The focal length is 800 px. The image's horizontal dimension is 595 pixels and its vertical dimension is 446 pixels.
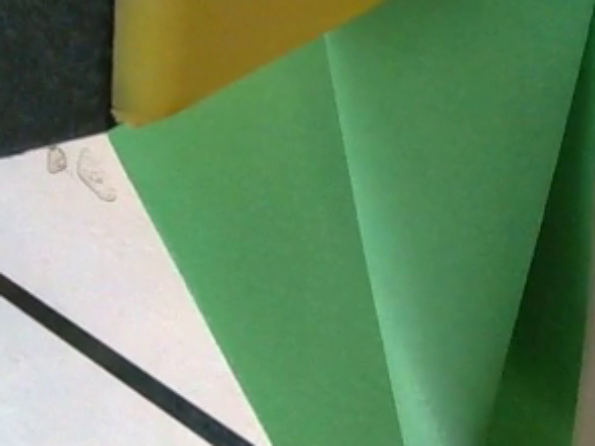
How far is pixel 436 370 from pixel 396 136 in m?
0.028

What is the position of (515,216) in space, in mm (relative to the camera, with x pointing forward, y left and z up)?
(88, -24, 1)

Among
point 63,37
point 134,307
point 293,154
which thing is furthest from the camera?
point 134,307

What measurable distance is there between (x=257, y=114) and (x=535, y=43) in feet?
0.132

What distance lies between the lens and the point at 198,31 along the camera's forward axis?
0.209 feet

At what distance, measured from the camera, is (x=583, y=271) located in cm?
8.6

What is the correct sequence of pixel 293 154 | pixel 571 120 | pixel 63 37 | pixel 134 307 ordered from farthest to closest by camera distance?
pixel 134 307 → pixel 293 154 → pixel 571 120 → pixel 63 37

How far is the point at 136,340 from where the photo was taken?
0.129 m

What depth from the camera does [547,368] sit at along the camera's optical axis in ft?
0.289

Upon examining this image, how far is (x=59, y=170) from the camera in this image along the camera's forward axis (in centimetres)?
14.1

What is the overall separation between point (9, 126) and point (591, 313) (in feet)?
0.205

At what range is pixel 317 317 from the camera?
10.7 cm

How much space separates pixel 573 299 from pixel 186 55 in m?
0.050

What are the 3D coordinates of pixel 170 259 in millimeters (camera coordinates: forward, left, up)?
(125, 20, -6)

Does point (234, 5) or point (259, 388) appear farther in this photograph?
point (259, 388)

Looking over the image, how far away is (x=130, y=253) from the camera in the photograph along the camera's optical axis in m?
0.130

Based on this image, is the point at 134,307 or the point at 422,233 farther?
the point at 134,307

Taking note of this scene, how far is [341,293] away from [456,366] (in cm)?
1.9

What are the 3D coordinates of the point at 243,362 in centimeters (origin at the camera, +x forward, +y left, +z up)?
(11.4, 0.8, -2.0)

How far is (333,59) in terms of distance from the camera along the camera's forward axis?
0.334 ft

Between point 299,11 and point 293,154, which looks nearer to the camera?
point 299,11

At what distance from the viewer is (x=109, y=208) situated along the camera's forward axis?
13.3 cm
